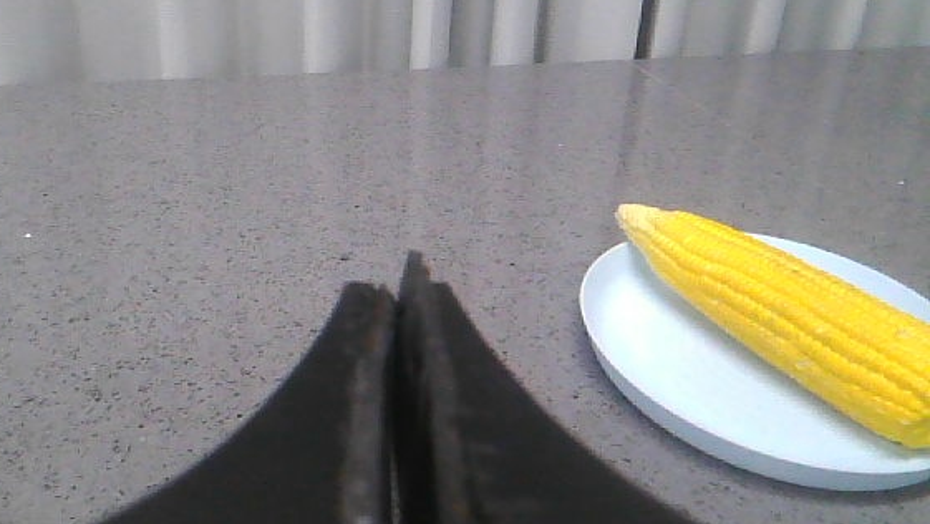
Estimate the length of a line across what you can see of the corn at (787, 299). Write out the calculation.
Actual span ≈ 4.8 cm
Opposite edges: (760, 355), (806, 263)
Span in the image = √((806 - 760)² + (355 - 263)²) = 103 px
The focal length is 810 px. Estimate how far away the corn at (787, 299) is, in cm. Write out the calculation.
Distance = focal length × actual span / span in the image = 810 × 4.8 / 103 = 37.7 cm
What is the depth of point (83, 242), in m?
0.482
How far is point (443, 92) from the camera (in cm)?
73.5
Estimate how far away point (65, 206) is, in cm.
52.4
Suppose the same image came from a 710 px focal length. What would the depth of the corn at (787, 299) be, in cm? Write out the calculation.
Distance = focal length × actual span / span in the image = 710 × 4.8 / 103 = 33.1 cm
